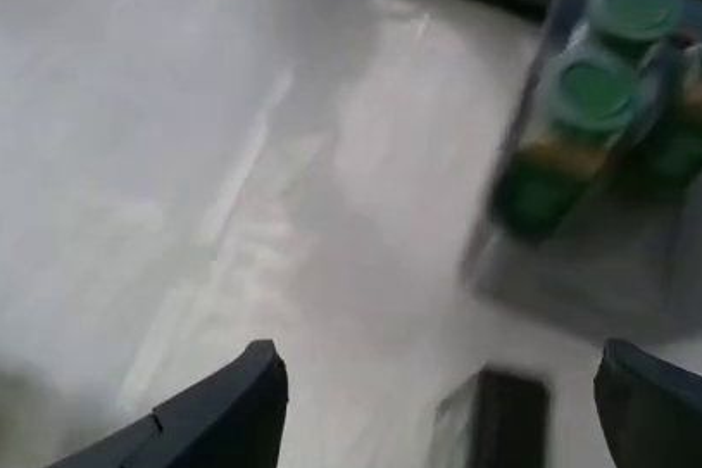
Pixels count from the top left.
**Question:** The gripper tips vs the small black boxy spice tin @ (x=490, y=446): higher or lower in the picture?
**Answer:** higher

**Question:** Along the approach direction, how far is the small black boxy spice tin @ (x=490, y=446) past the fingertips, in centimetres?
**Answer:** 7.8 centimetres

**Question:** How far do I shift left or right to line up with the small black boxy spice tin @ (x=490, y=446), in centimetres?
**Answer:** right: 2.8 centimetres

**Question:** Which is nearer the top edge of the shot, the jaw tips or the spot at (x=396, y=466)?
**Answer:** the jaw tips

